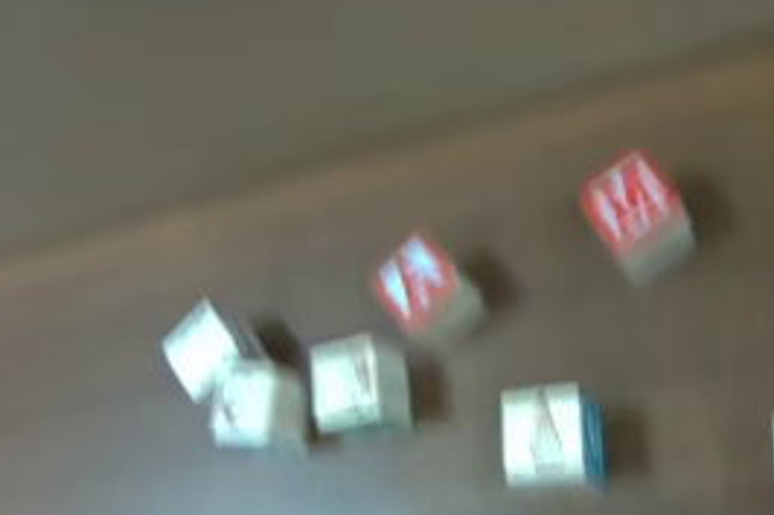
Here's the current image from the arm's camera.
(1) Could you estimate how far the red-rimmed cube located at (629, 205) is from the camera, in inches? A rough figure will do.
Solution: 14 in
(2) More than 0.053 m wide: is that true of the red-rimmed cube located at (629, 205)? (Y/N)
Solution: N
